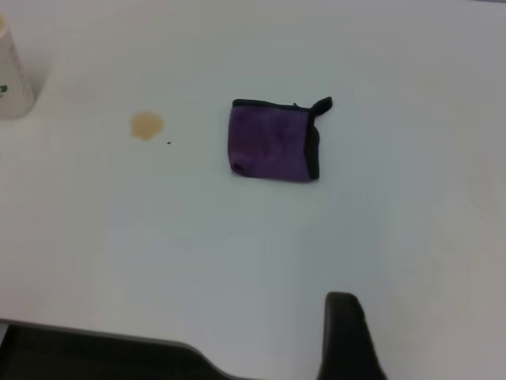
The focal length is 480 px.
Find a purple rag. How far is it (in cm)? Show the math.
Pixel: (273, 142)
Opposite edges: (228, 139), (319, 139)
Apparent size = 319 − 228 = 91 px
Real size ≈ 11.0 cm
Depth = focal length × real size ÷ apparent size = 480 × 11.0 ÷ 91 = 58.0 cm
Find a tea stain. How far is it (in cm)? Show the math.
Pixel: (147, 125)
Opposite edges: (130, 125), (164, 125)
Apparent size = 164 − 130 = 34 px
Real size ≈ 4.3 cm
Depth = focal length × real size ÷ apparent size = 480 × 4.3 ÷ 34 = 60.7 cm
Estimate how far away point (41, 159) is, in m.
0.591
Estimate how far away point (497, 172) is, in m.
0.570
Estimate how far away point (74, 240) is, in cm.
53.3
